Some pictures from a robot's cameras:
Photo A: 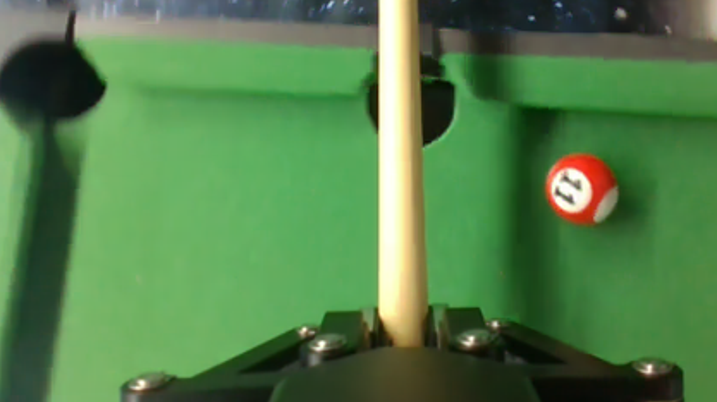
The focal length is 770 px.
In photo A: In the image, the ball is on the right.
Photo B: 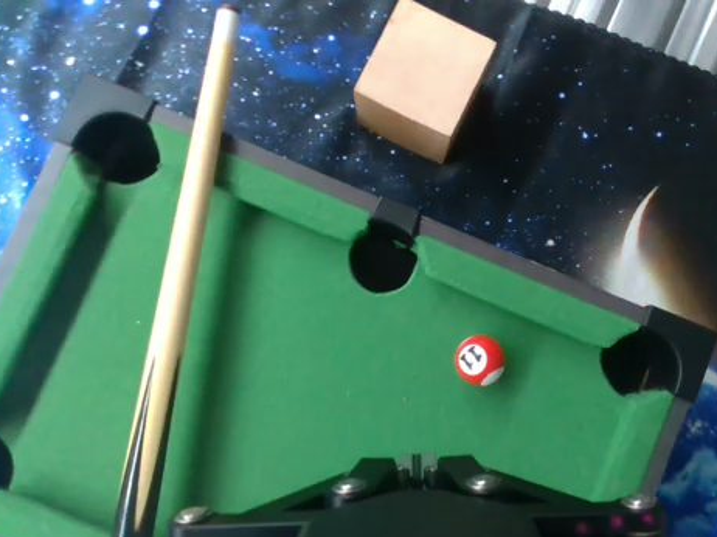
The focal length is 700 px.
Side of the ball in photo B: right.
